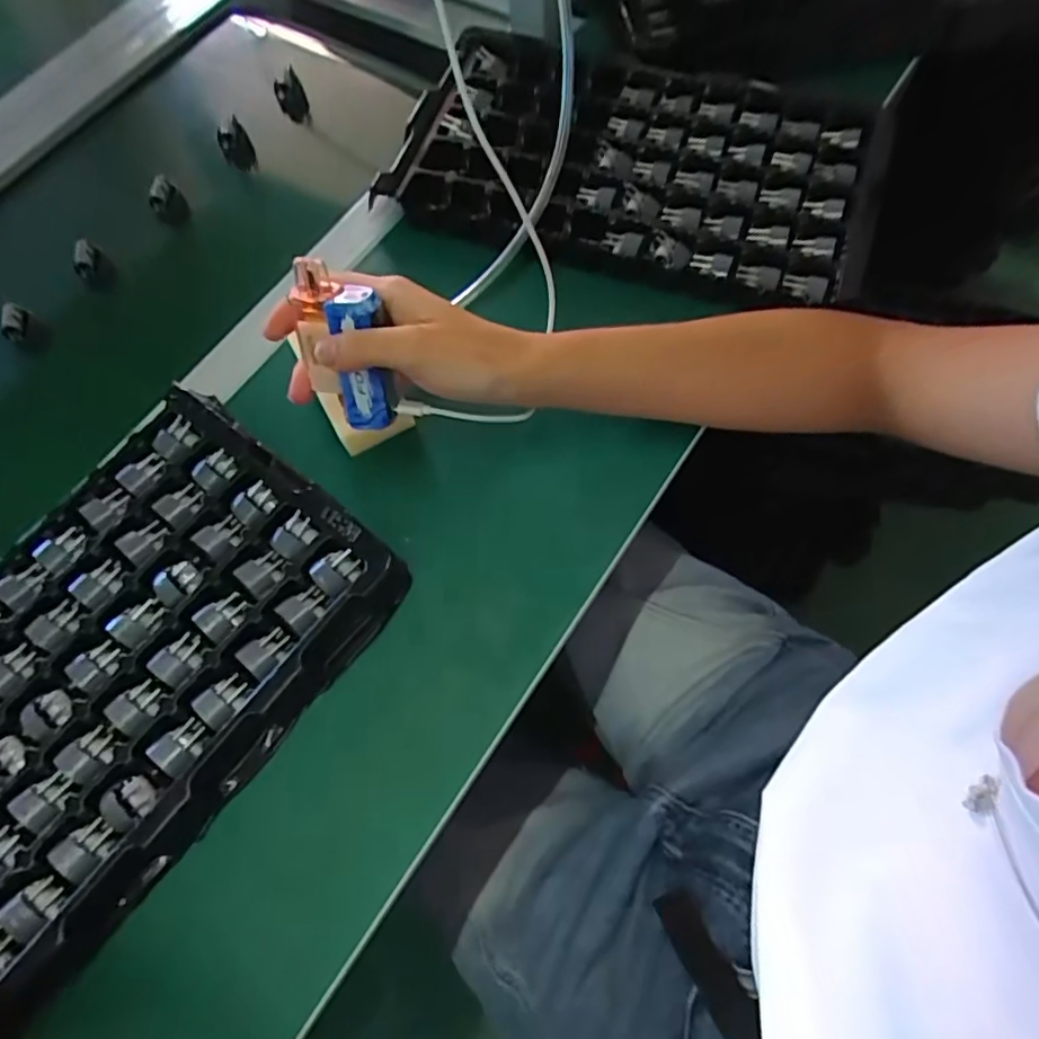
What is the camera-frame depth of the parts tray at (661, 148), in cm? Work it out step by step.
Edge pixels: (407, 122), (874, 219)
Actual size across the view ~ 37.9 cm
Apparent size = sqrt((874 - 407)**2 + (219 - 122)**2) = 477 px
Focal length ~ 650 px
Depth = focal length * actual size / apparent size = 650 * 37.9 / 477 = 51.6 cm
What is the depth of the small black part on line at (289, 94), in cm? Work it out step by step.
Edge pixels: (288, 65), (309, 121)
Actual size across the view ~ 5.7 cm
Apparent size = sqrt((309 - 288)**2 + (121 - 65)**2) = 60 px
Depth = focal length * actual size / apparent size = 650 * 5.7 / 60 = 61.8 cm
